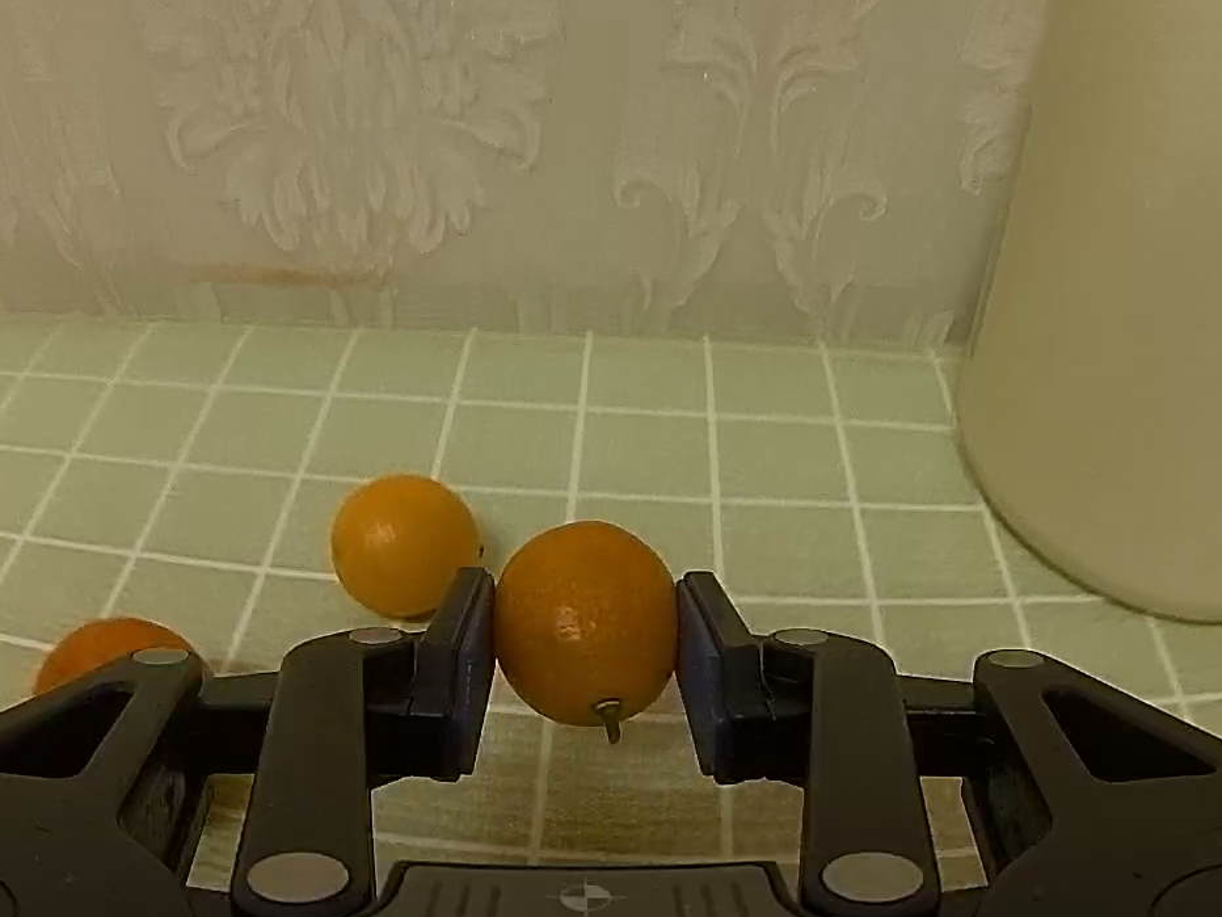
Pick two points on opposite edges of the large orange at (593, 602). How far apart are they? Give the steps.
True size ≈ 2.9 cm
Edge pixels: (553, 720), (620, 528)
Apparent size = sqrt((620 - 553)^2 + (720 - 528)^2) = 203 px
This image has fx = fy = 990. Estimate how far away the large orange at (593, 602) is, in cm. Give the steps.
Distance from the camera = focal length * true size / apparent size = 990 * 2.9 / 203 = 14.1 cm
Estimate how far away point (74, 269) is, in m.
0.34
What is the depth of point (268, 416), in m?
0.28
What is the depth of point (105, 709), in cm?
8.1
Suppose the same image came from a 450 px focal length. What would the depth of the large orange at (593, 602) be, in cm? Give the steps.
Distance from the camera = focal length * true size / apparent size = 450 * 2.9 / 203 = 6.4 cm
